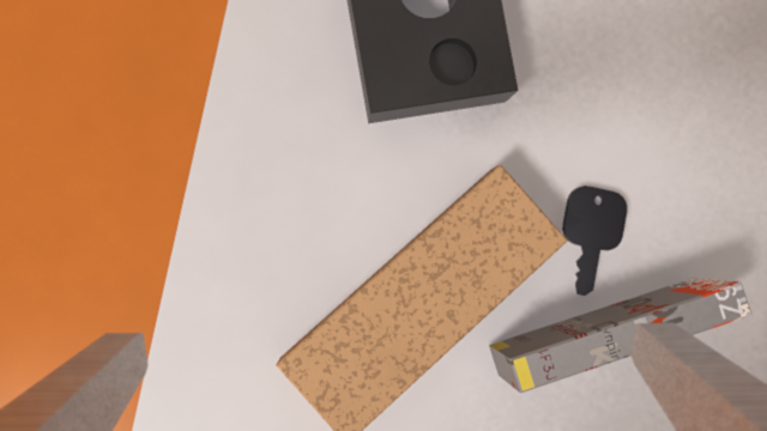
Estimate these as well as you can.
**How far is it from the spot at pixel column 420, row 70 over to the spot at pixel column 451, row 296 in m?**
0.087 meters.

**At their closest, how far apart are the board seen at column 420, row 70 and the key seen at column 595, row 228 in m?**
0.046 meters.

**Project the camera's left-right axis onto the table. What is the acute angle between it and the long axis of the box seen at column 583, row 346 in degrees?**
17°.

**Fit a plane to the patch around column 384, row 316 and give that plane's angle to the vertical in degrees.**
90°.

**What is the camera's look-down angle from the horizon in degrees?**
85°.

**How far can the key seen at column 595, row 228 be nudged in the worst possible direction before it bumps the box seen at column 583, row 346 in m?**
0.007 meters.

